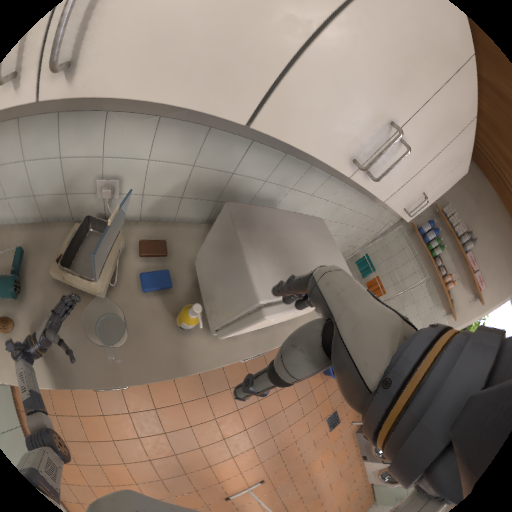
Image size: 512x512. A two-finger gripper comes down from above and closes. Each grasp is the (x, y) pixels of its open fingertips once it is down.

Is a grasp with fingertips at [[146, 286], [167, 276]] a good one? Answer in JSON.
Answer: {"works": false, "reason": "too_narrow"}

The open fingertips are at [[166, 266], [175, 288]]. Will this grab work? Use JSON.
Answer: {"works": false, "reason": "slips"}

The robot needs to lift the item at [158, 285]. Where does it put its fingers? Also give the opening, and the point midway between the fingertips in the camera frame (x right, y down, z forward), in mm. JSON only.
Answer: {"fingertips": [[155, 270], [158, 293]], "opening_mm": 89, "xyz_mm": [-339, 88, 598]}

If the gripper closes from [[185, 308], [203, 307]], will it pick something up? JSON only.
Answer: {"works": true}

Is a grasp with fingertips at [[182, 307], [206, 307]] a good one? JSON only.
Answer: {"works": true}

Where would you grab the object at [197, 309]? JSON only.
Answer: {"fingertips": [[184, 311], [204, 313]]}

